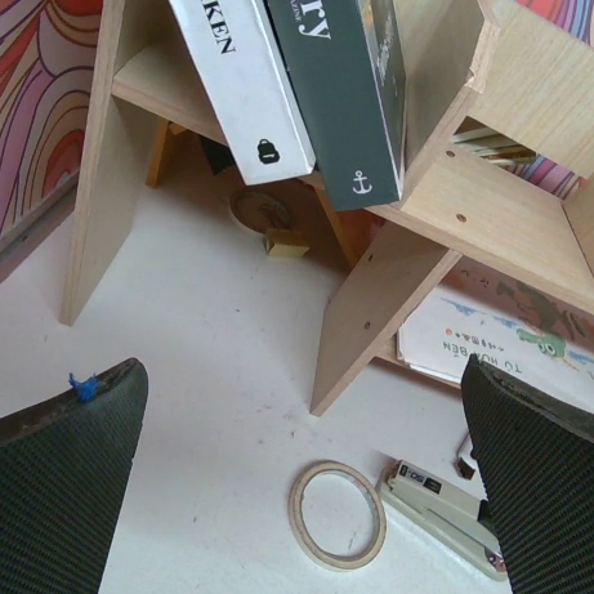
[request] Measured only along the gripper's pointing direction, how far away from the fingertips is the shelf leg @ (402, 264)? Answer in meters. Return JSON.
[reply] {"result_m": 0.214}
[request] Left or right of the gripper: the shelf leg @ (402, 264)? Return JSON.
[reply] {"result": "right"}
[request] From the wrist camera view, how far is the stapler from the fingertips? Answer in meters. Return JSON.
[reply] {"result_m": 0.377}
